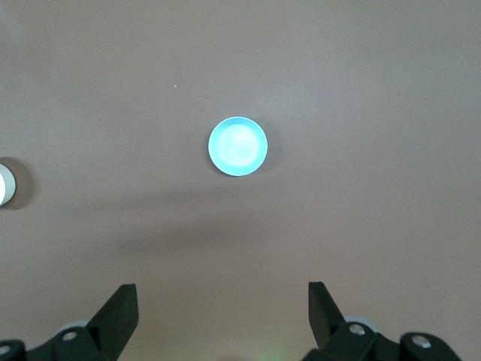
The light blue bowl at (237, 141) has a depth from the camera of 62.0cm.
The light blue bowl at (237, 141) has a width of 12.2cm.
